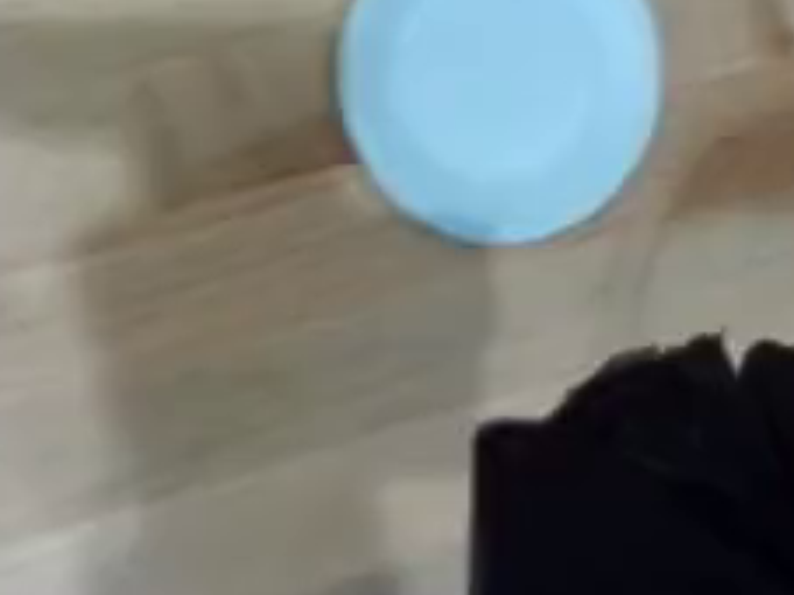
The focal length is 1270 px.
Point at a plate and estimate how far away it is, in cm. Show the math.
Pixel: (498, 47)
Edge pixels: (341, 73), (659, 73)
Span in pixels = 659 - 341 = 318 px
Actual span ≈ 11.4 cm
Distance = focal length × actual span / span in pixels = 1270 × 11.4 / 318 = 45.5 cm
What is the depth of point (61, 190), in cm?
40.3
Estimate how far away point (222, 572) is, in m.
0.425
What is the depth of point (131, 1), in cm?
40.6
